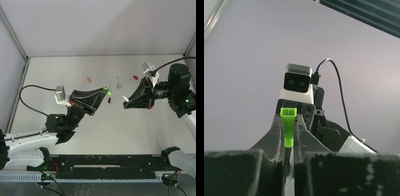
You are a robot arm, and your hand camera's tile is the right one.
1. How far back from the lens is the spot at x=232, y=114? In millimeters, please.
768
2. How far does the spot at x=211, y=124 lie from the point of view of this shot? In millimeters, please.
765
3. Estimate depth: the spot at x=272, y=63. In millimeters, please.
788
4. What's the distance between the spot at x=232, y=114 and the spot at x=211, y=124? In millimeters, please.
108
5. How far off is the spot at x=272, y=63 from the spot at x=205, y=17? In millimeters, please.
388
